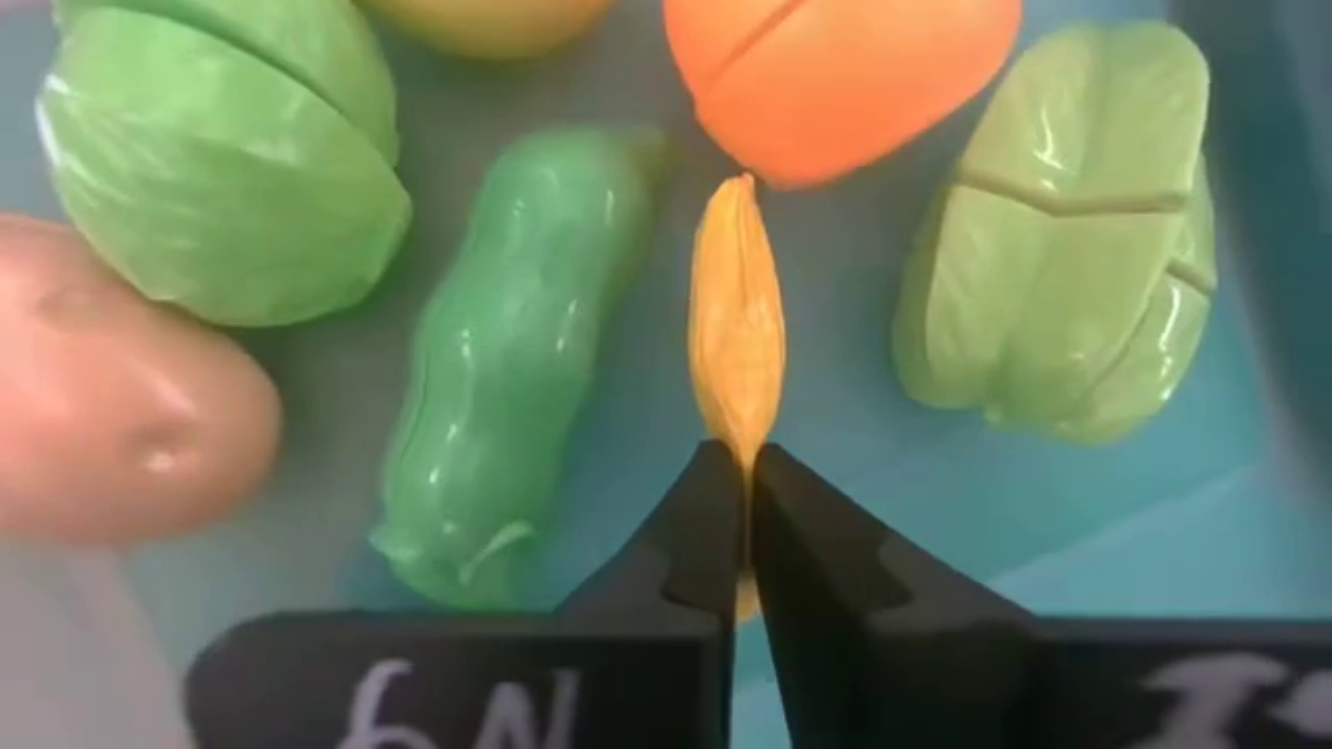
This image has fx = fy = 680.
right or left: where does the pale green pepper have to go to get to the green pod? Left.
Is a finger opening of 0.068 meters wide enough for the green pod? Yes.
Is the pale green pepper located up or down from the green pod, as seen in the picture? Up.
